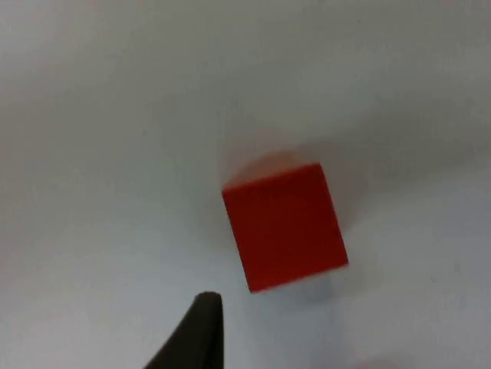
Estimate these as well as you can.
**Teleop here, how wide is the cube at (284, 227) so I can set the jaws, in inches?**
I'd put it at 1.8 in.

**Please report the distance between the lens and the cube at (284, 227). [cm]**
I'd estimate 20.4 cm.

